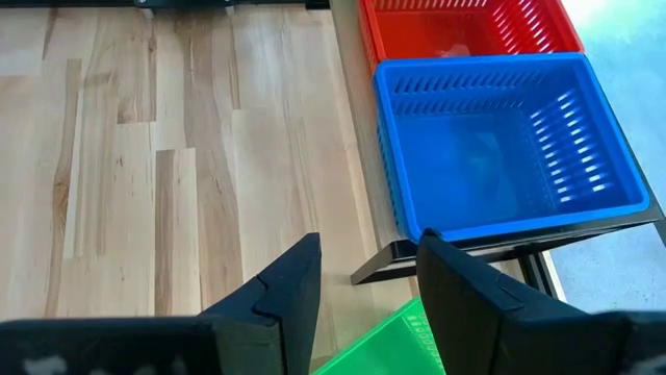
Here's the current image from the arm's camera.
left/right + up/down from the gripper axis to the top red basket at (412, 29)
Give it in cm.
6.6 centimetres right, 8.8 centimetres up
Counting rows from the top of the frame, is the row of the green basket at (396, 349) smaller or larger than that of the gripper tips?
larger
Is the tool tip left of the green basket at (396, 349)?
yes
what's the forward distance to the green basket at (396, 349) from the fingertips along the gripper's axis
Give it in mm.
177 millimetres
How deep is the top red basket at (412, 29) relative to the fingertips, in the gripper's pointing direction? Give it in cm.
30.7 centimetres
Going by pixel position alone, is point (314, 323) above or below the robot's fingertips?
below
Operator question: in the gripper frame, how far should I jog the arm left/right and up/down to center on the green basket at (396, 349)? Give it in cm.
4.7 centimetres right, 22.8 centimetres down
